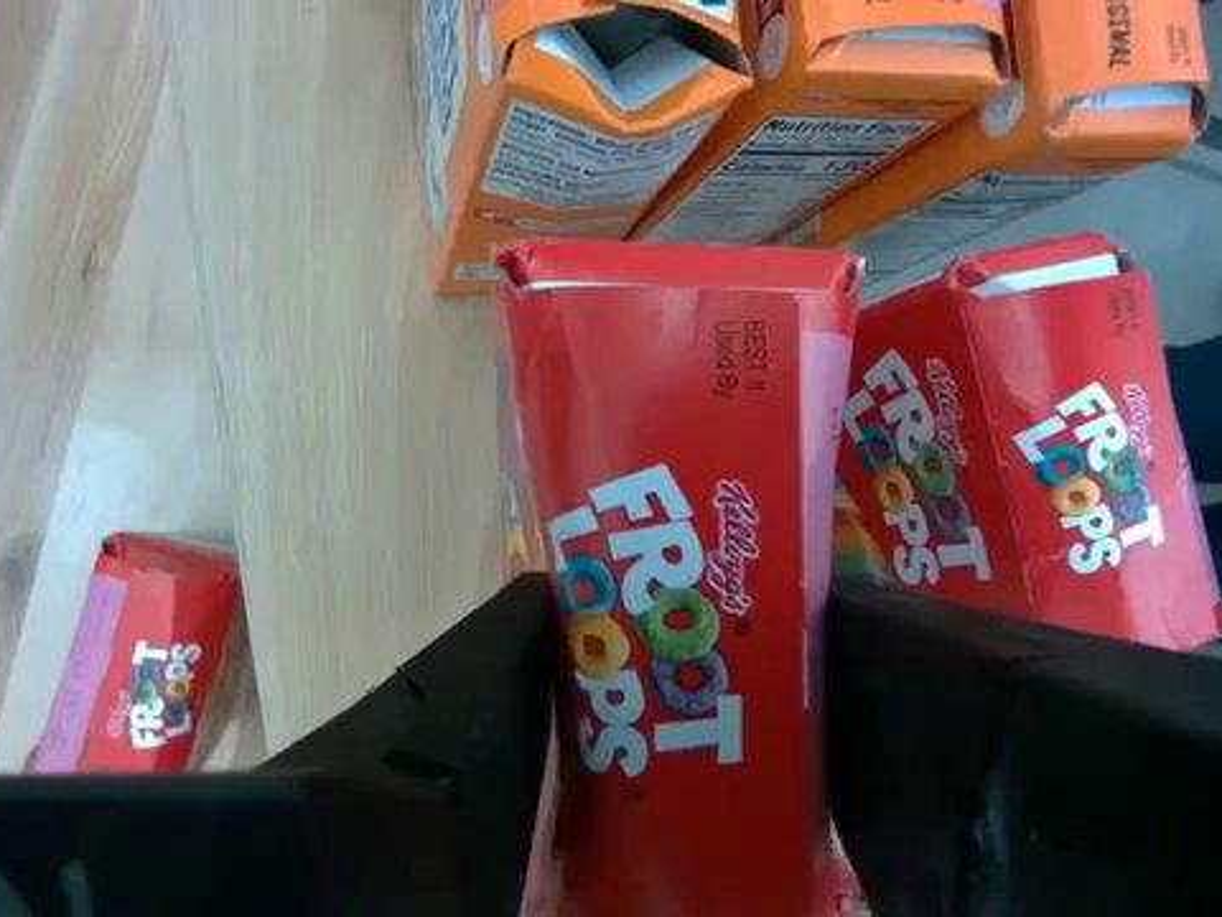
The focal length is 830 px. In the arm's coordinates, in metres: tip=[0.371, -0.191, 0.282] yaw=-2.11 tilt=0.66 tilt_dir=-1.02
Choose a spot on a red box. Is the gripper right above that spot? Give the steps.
Red box: at (686, 533)
Spot straight below the gripper: (660, 609)
Offset right in the image ≈ -0.008 m, after correcting for the viewing angle (in raw pixels, the point is right of the landing spot)
Offset up in the image ≈ 0.006 m
Image right, in the arm's axes = (cos(yaw), sin(yaw)) = (cos(-2.11), sin(-2.11)) = (-0.513, -0.858)
Image up, in the arm's axes = (-sin(yaw), cos(yaw)) = (0.858, -0.513)
Move = offset right * image right + offset up * image up = -0.008 * (-0.513, -0.858) + 0.006 * (0.858, -0.513) = (0.009, 0.004) m
Goal = tip + move = (0.371, -0.191) + (0.009, 0.004) = (0.380, -0.187) m
Length of the move = sqrt(0.009^2 + 0.004^2) = 0.010 m
Lined up (within 0.02 m)? 0.010 < 0.02, so yes
